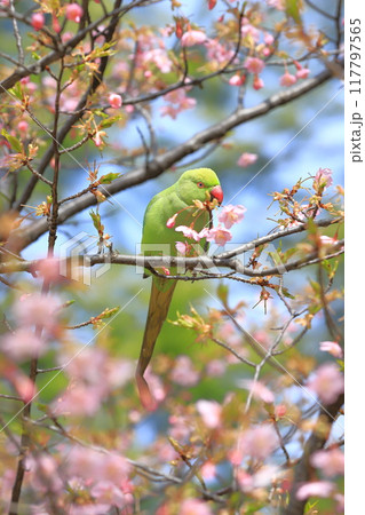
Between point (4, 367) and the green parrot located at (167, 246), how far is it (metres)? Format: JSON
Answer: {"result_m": 0.36}
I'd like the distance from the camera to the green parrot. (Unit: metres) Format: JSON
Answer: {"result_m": 1.25}
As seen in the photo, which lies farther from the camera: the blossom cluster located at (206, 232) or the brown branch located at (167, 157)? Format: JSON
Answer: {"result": "brown branch"}
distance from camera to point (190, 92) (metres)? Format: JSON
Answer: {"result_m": 1.58}
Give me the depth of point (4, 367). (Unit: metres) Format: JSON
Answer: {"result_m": 0.98}
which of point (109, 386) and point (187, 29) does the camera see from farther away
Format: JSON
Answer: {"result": "point (187, 29)"}
